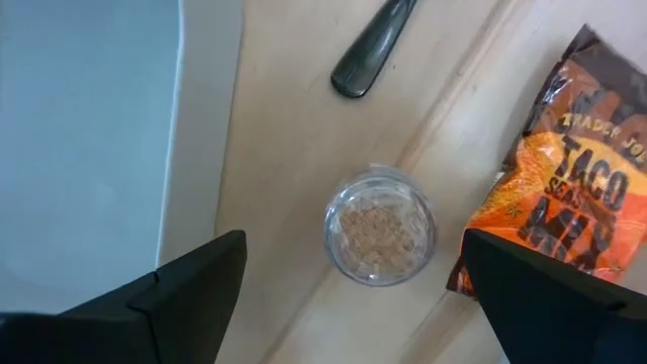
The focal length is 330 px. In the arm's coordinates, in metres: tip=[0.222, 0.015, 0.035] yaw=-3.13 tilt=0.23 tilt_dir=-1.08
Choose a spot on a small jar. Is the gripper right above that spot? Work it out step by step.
Small jar: at (381, 240)
Going straight down, the gripper lands at: (356, 242)
Gap right in the image ≈ 0.008 m
Gap up in the image ≈ 0.002 m
Image right, in the arm's axes = (cos(yaw), sin(yaw)) = (cos(-3.13), sin(-3.13)) = (-1.000, -0.012)
Image up, in the arm's axes = (-sin(yaw), cos(yaw)) = (0.012, -1.000)
Move = gap right × image right + gap up × image up = 0.008 × (-1.000, -0.012) + 0.002 × (0.012, -1.000) = (-0.008, -0.002) m
Target = tip + move = (0.222, 0.015) + (-0.008, -0.002) = (0.214, 0.013) m
Distance to move = √((-0.008)² + (-0.002)²) = 0.008 m
Lined up (within 0.02 m)? 0.008 < 0.02, so yes
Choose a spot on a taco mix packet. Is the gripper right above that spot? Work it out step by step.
Taco mix packet: at (576, 182)
Going straight down, the gripper lands at: (356, 242)
Gap right in the image ≈ 0.091 m
Gap up in the image ≈ 0.015 m
Image right, in the arm's axes = (cos(yaw), sin(yaw)) = (cos(-3.13), sin(-3.13)) = (-1.000, -0.012)
Image up, in the arm's axes = (-sin(yaw), cos(yaw)) = (0.012, -1.000)
Move = gap right × image right + gap up × image up = 0.091 × (-1.000, -0.012) + 0.015 × (0.012, -1.000) = (-0.091, -0.016) m
Target = tip + move = (0.222, 0.015) + (-0.091, -0.016) = (0.131, -0.001) m
Distance to move = √((-0.091)² + (-0.016)²) = 0.092 m
Lined up (within 0.02 m)? 0.092 ≥ 0.02, so no
